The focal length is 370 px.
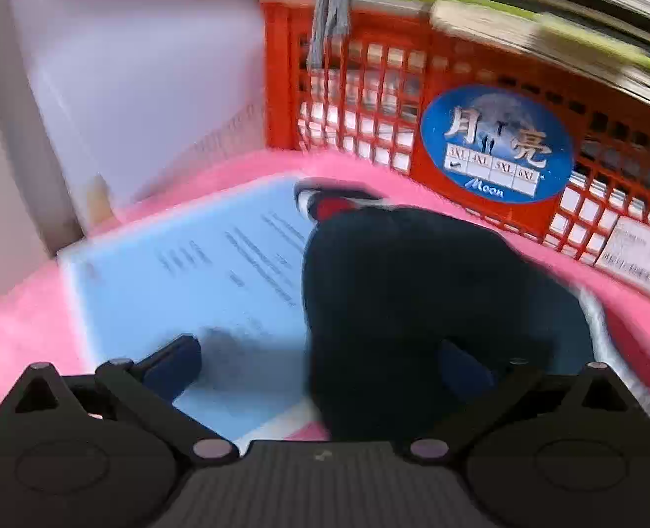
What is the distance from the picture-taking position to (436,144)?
0.227 metres

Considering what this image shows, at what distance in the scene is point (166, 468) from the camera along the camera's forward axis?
0.052m

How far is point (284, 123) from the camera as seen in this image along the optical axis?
0.280 metres

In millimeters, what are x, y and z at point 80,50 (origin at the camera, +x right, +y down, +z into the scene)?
(-140, -120, 151)

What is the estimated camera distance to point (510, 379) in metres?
0.081

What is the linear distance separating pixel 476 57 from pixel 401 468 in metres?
0.215

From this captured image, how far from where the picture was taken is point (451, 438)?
0.063 m

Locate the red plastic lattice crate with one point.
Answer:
(497, 94)

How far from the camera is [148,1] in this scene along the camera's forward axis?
16.8 centimetres

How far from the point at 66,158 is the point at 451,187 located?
24.8 cm

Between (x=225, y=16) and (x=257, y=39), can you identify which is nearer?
(x=225, y=16)

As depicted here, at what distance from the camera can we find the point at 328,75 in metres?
0.244

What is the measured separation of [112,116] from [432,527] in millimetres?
247

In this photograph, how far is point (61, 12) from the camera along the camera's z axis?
12.7 centimetres

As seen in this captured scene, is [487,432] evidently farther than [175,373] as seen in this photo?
No

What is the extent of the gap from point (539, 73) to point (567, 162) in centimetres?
5.5

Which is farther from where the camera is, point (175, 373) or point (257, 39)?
point (257, 39)

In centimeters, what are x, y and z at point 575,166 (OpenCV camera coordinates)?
(15.0, -5.7, 18.0)
